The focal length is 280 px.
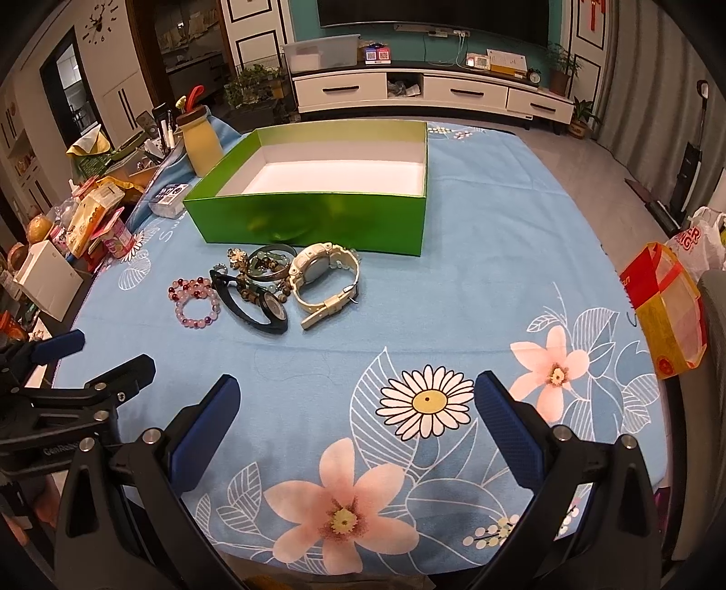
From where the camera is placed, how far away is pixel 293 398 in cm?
20.8

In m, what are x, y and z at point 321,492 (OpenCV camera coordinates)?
(-0.027, 0.142, 0.163)

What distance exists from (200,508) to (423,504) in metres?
0.176

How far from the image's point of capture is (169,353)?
9.37 inches

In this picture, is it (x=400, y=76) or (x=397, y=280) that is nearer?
(x=397, y=280)

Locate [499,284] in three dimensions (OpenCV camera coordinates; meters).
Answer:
(0.140, -0.010, 0.255)

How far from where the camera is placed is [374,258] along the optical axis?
0.943 feet

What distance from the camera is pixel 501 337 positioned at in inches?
8.76

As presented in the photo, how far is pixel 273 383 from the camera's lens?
216mm

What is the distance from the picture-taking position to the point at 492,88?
1.335m

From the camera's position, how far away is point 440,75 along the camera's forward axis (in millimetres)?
1333

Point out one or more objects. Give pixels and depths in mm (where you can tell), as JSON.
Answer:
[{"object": "black band", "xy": [250, 304]}, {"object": "cream watch", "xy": [325, 277], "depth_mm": 277}, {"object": "open green box", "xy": [313, 223], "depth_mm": 272}]

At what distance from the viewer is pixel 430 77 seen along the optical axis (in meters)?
1.353

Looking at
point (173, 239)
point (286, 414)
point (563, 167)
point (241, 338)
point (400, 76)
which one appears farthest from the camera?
point (400, 76)

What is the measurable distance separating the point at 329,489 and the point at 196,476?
132 millimetres

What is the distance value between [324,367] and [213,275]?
6.49 inches

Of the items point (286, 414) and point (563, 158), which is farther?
point (563, 158)

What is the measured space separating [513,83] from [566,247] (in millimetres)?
1875
